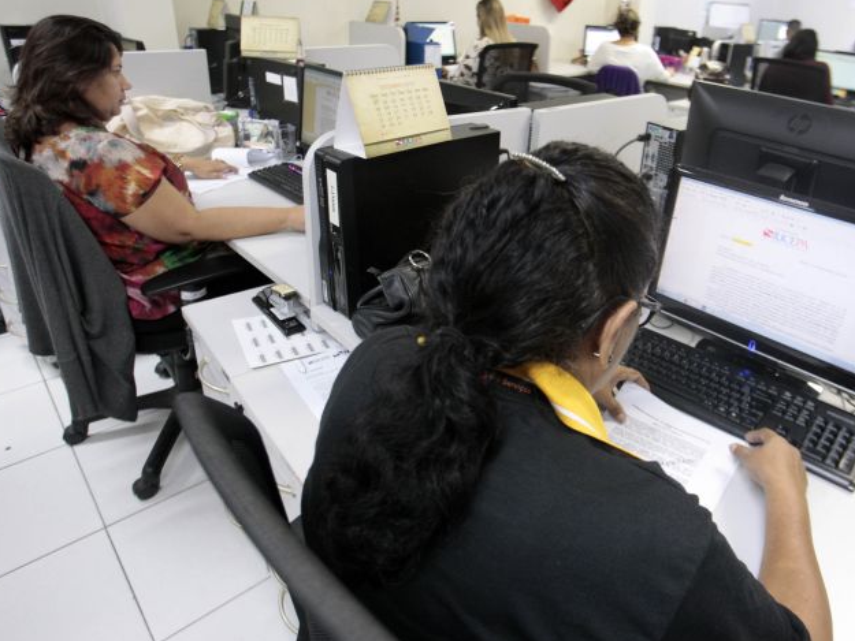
The picture puts the calendar page seen at <390, 111> at a depth of 113.4 cm.
The range from the camera to the beige handbag seen at <173, 125> is 217.1 cm.
From the lens, the black keyboard seen at <755, 403> is about 107.0 cm away.
The distance from the camera to the computer monitor seen at <796, 280> comes out to 107.5 cm.
